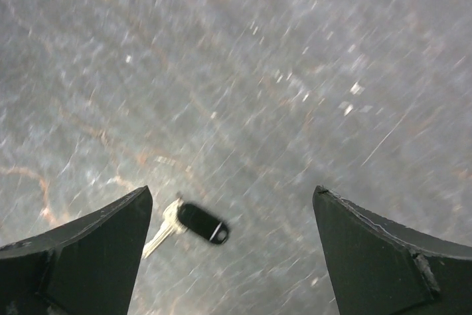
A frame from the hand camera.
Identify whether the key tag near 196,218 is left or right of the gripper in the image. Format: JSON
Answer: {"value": "left"}
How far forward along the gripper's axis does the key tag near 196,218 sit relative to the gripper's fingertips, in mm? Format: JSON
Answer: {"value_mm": 34}
